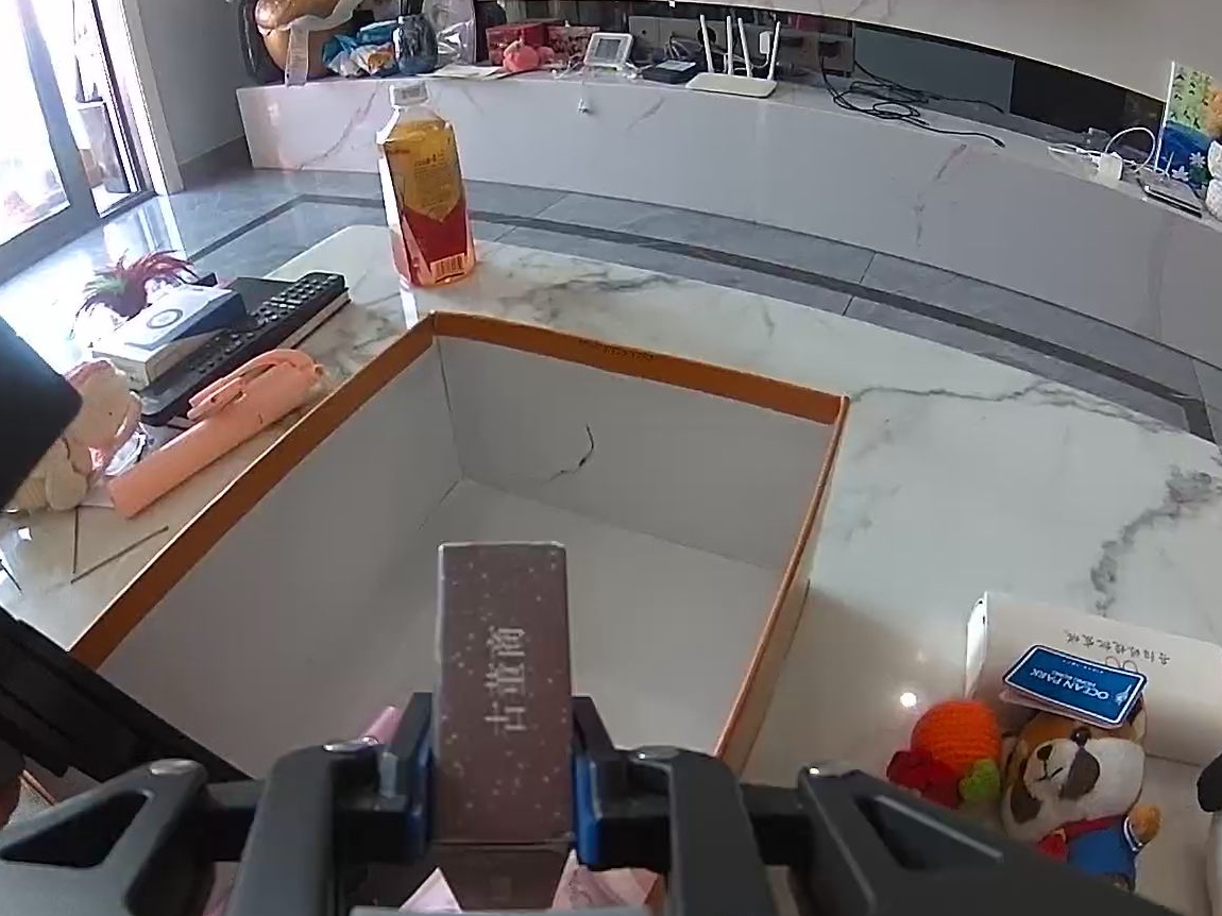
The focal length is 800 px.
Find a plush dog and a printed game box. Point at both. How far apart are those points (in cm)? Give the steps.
Plush dog: pixel (1076, 782), depth ≈ 23.4 cm
Printed game box: pixel (505, 676), depth ≈ 11.7 cm
Gap in the image plane ≈ 23.0 cm
Depth gap = 23.4 − 11.7 = 11.7 cm
Distance = √(gap in the image plane² + depth gap²) = √(23.0² + 11.7²) = 25.8 cm
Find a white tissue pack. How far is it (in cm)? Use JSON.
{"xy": [1156, 692], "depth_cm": 28.2}
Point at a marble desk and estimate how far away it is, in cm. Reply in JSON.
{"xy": [997, 447], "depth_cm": 46.3}
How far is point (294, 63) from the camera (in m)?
2.078
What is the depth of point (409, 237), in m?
0.658
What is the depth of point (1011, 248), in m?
1.373
